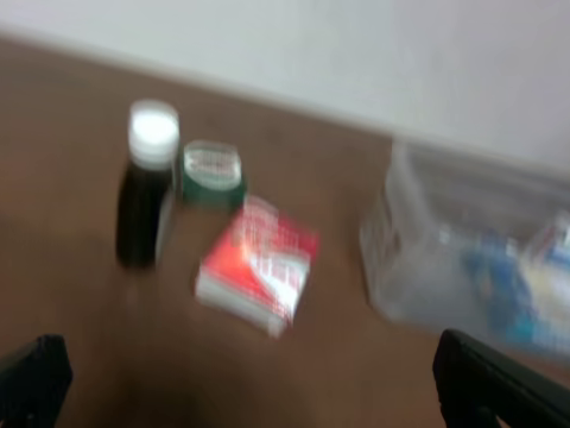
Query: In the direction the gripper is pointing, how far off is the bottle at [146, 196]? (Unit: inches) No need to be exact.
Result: 6 inches from the fingertips.
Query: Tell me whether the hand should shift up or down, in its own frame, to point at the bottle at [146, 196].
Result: You'd move down.
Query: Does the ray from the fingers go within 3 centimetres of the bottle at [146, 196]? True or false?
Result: false
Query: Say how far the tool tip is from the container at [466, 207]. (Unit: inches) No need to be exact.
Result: The container at [466, 207] is 12 inches away.
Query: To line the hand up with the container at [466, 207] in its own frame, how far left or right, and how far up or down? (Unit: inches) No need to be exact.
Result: You'd move 8 inches right and 3 inches down.
